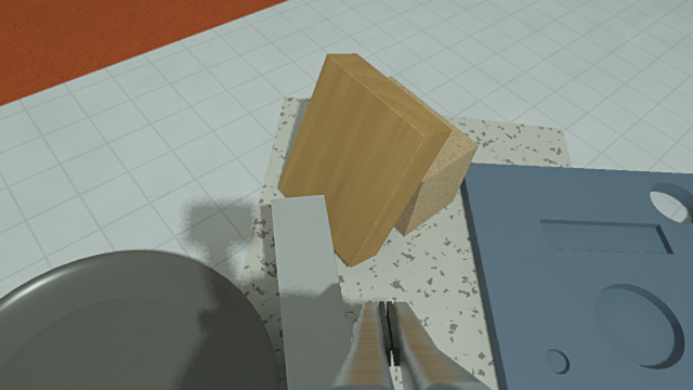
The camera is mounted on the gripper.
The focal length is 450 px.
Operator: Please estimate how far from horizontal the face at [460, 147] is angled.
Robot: 1 degree
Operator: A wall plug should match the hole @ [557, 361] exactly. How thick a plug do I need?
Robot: 0.014 m
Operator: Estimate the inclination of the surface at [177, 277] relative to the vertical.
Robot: 68 degrees
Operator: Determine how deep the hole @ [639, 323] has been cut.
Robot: 0.007 m
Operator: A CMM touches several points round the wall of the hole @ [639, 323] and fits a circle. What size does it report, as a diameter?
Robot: 0.053 m
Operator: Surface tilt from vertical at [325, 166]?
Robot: 22 degrees
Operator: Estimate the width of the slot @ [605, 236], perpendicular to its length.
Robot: 0.024 m
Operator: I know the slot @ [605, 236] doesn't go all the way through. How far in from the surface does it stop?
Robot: 0.005 m
